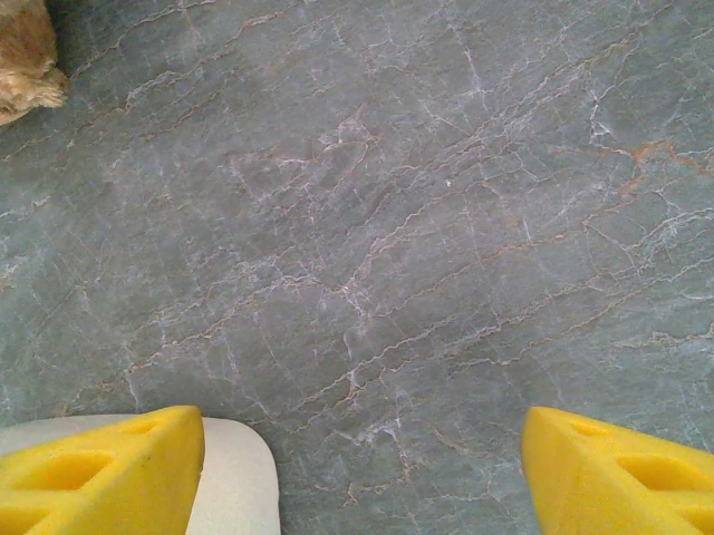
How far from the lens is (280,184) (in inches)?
9.42

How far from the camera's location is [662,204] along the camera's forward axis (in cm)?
19.3

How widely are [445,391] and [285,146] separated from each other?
0.154 metres

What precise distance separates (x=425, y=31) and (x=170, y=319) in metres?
0.212

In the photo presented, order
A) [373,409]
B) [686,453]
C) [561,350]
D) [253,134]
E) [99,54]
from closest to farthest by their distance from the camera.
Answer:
[686,453]
[561,350]
[373,409]
[253,134]
[99,54]

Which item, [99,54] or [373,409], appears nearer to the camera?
[373,409]

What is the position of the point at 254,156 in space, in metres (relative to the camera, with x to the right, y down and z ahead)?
(-0.060, -0.060, 0.244)

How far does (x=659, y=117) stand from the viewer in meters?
0.195

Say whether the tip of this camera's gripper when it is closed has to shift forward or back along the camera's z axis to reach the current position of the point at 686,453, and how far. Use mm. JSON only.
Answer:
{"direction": "back", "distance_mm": 23}

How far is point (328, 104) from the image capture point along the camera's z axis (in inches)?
9.23

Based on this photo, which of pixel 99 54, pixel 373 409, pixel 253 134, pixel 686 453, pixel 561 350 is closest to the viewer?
pixel 686 453

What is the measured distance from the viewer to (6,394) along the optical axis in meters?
0.281

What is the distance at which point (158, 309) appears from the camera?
0.836 feet

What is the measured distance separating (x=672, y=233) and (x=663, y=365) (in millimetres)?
58

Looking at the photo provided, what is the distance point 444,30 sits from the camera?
221mm

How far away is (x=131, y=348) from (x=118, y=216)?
8.0 centimetres

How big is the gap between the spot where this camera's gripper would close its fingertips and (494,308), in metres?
0.132

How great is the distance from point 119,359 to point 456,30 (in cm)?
26.4

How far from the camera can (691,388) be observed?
0.187 metres

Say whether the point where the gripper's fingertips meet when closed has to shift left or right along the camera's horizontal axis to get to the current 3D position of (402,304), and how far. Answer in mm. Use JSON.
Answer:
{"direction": "right", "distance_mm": 20}

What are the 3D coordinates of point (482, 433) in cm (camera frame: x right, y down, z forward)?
(5.8, 8.1, 20.8)

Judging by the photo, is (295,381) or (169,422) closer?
(169,422)

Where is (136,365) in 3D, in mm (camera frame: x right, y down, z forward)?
(-133, 60, 257)

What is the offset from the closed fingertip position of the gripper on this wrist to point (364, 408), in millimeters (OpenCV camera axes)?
(1, 39, 129)

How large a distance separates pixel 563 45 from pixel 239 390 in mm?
242

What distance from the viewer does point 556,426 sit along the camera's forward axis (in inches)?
3.17

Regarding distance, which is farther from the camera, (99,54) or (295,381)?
(99,54)
